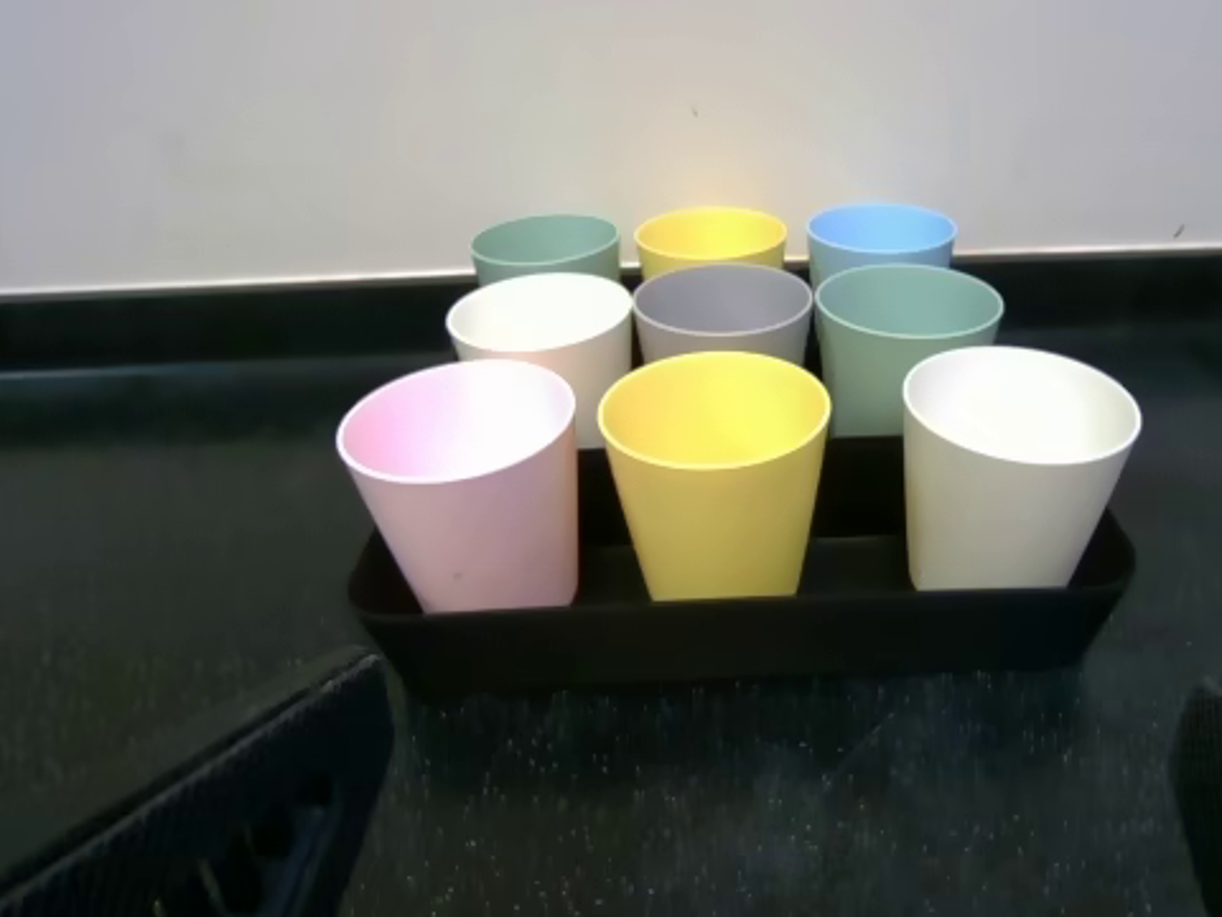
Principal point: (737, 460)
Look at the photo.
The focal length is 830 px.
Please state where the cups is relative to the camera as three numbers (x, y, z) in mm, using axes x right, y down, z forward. (-7, 3, 238)
